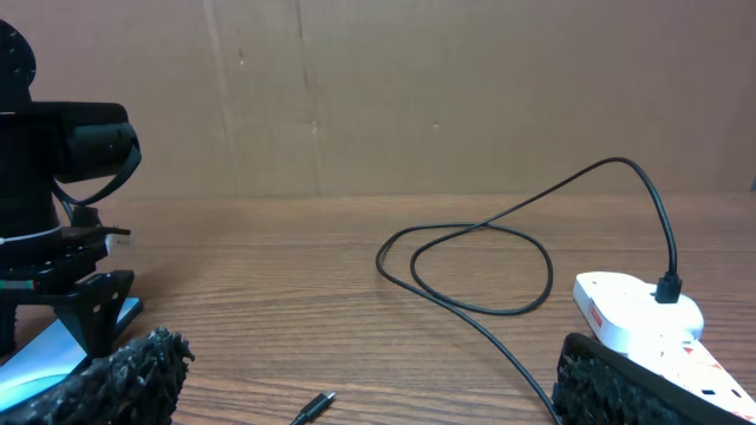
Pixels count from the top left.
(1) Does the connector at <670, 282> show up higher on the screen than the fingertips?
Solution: Yes.
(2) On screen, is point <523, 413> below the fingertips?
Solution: Yes.
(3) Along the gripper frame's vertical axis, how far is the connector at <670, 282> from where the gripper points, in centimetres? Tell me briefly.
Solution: The gripper should go 9.1 centimeters down.
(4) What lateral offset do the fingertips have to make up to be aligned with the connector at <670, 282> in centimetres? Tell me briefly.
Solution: 21.4 centimeters right, roughly.
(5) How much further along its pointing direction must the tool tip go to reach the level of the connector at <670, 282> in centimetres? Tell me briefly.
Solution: 16.0 centimeters in the pointing direction.
